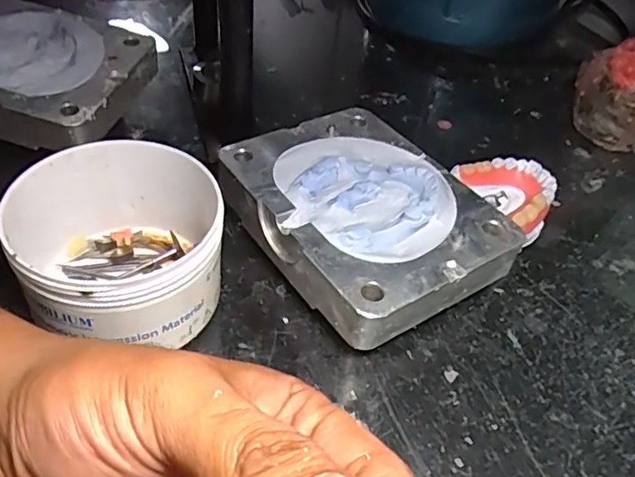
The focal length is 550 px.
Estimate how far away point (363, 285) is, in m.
0.282
